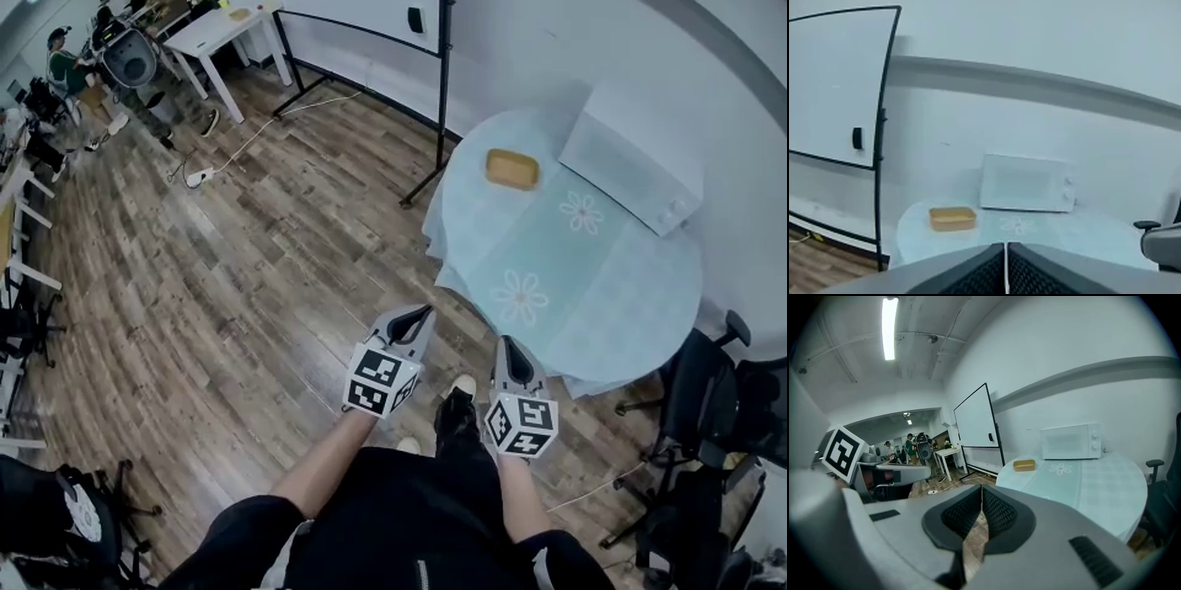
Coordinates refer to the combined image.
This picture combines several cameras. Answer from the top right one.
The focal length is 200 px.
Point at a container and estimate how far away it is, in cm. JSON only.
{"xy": [951, 220], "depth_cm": 66.5}
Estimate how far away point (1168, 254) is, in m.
0.12
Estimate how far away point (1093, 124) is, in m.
1.24
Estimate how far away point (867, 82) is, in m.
0.92
